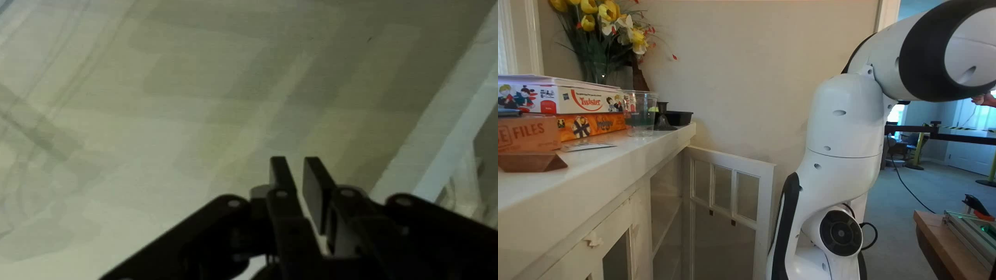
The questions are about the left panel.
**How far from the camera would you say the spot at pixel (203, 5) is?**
23.1 in.

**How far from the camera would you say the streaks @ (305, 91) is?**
24.0 in.

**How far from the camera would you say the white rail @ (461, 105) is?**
10.2 in.

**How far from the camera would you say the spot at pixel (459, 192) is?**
14.0 in.

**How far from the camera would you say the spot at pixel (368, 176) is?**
24.5 in.

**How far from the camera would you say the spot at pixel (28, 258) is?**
20.0 in.

